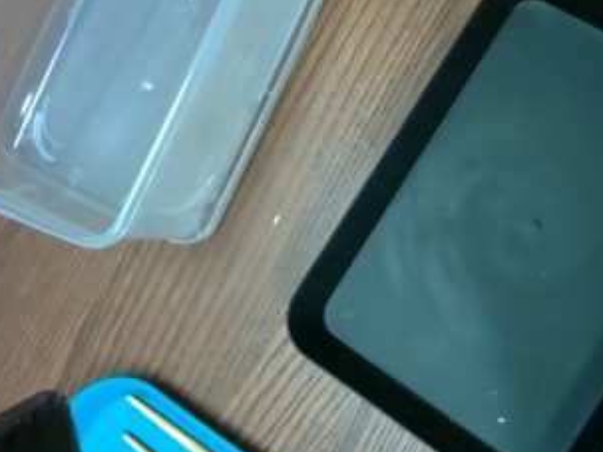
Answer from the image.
Is the separation between the spot at 104,315 and the camera under 20cm?
[1] Yes [2] No
-> 2
What depth does the camera see the spot at 38,233 at?
[1] 48.7cm [2] 27.4cm
-> 1
How far does the camera sit from the spot at 482,138?
[1] 18.2cm [2] 56.4cm [3] 26.6cm [4] 38.7cm
-> 4
camera to the spot at 438,381 distance pls
[1] 38.5cm [2] 19.4cm
-> 1
How far do you reckon the spot at 466,108 is from the spot at 482,138?
[1] 4.0cm [2] 2.2cm [3] 7.2cm
-> 2
